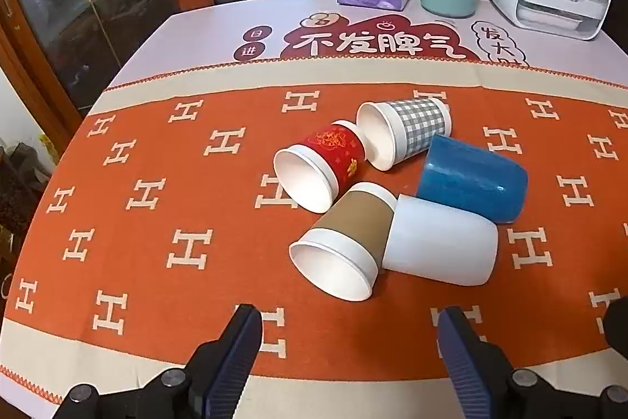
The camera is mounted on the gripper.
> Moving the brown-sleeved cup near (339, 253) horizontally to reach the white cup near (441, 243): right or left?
right
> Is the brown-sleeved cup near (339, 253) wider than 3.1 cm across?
yep
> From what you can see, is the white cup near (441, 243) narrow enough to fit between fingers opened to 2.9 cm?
nope
